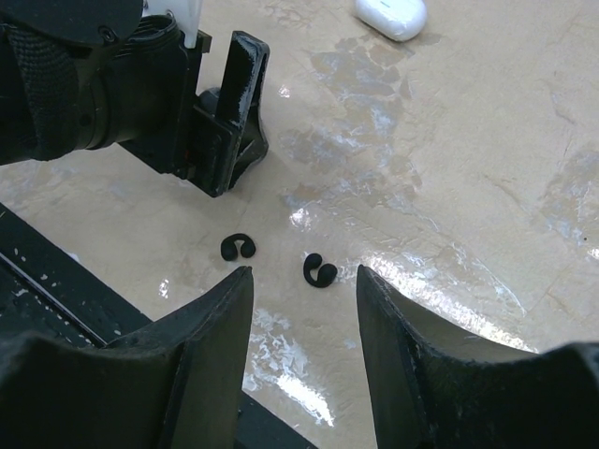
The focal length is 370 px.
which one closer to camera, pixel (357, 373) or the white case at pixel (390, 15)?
Between pixel (357, 373) and the white case at pixel (390, 15), the one that comes first in depth is pixel (357, 373).
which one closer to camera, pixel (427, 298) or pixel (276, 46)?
Between pixel (427, 298) and pixel (276, 46), the one that comes first in depth is pixel (427, 298).
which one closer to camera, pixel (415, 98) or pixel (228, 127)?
Between pixel (415, 98) and pixel (228, 127), the one that comes first in depth is pixel (228, 127).
